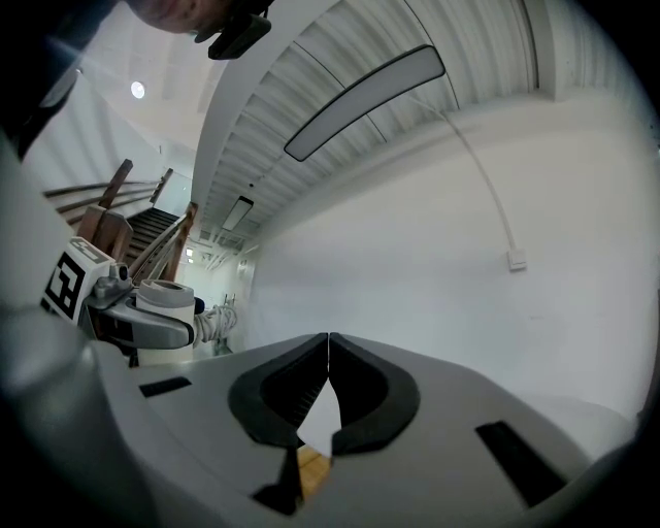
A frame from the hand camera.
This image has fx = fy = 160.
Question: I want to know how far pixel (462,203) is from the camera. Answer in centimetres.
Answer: 52.0 centimetres

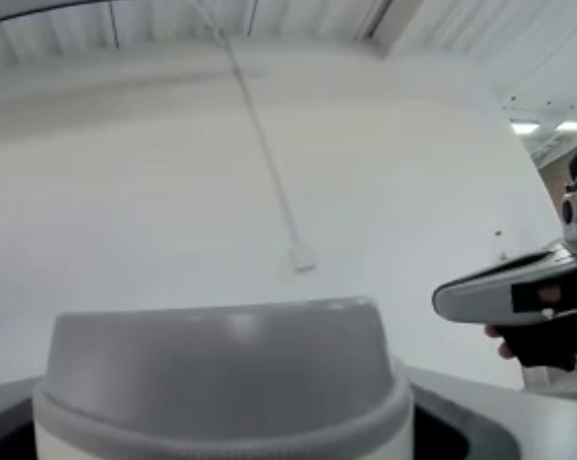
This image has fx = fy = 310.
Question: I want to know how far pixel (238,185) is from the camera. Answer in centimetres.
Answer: 87.9 centimetres

